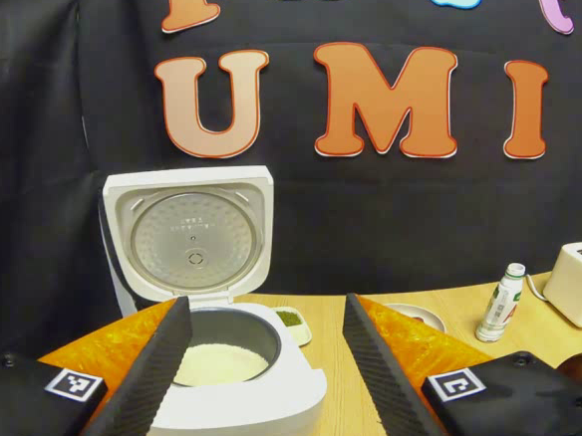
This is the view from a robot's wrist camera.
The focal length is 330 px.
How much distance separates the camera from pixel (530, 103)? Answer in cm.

59.2 centimeters

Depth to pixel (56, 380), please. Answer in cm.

6.2 centimeters

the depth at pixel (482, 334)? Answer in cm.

56.1 centimeters

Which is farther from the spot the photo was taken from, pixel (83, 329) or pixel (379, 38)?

Pixel (83, 329)

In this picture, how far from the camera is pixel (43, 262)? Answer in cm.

69.0 centimeters

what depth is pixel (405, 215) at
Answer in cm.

75.0 centimeters

